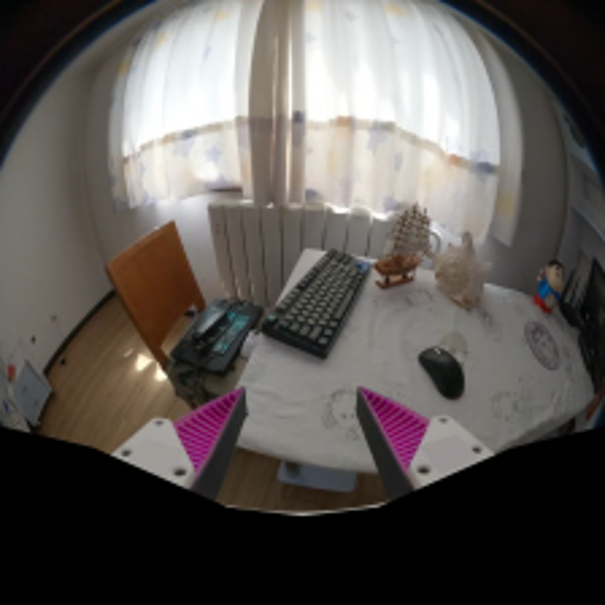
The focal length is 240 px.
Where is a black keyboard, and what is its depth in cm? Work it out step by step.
Pixel: (317, 301)
Edges: (294, 287), (346, 315)
Size in pixels = √((346 − 294)² + (315 − 287)²) = 59 px
Physical size ≈ 12.9 cm
Depth = focal length × physical size ÷ size in pixels = 240 × 12.9 ÷ 59 = 52.5 cm
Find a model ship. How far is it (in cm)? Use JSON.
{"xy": [406, 249], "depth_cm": 55.5}
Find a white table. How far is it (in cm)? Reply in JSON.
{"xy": [325, 392], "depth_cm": 36.8}
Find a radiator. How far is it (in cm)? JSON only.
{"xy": [271, 249], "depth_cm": 98.8}
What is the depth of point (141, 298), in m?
0.63
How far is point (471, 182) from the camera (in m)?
0.59
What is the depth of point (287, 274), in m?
1.05
